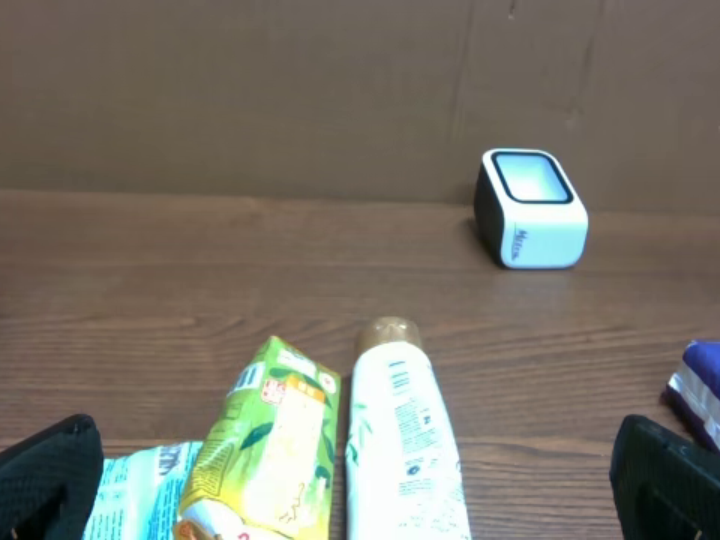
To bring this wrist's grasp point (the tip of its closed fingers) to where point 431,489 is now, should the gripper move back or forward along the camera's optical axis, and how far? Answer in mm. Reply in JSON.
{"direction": "forward", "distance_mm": 134}

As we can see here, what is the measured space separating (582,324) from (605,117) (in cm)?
30.8

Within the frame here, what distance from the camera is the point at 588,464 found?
0.300m

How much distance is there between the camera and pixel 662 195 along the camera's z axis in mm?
655

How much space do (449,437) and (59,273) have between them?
1.240ft

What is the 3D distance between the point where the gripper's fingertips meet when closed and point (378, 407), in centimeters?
18.6

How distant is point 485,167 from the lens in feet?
1.726

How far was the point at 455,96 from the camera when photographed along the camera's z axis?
577mm

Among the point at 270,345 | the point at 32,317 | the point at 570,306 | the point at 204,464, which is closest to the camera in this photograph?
the point at 204,464

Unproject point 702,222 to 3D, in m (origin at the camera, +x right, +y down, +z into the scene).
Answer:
(0.452, -0.062, 0.648)

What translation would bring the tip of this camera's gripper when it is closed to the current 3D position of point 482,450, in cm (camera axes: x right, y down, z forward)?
(7.9, 7.8, 20.8)

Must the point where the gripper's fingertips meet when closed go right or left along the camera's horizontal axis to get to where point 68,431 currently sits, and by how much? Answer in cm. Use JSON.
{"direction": "left", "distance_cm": 4.8}

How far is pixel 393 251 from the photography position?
518mm

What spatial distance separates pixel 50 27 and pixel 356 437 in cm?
55.2

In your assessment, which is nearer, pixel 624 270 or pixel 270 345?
pixel 270 345

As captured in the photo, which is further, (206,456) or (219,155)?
(219,155)

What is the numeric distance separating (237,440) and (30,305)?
0.887ft

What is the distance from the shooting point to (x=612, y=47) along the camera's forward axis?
55.8cm

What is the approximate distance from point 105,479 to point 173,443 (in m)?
0.053

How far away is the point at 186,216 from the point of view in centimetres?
55.4

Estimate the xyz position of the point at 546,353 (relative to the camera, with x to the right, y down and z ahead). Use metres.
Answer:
(0.148, 0.066, 0.390)

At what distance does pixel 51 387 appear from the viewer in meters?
0.319

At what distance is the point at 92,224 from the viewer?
1.716ft

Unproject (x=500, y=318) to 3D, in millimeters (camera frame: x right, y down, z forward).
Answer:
(122, 42, 426)

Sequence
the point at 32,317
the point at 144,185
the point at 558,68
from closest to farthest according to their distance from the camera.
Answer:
the point at 32,317 < the point at 558,68 < the point at 144,185

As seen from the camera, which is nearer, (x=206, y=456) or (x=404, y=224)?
(x=206, y=456)

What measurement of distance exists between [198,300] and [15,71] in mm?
378
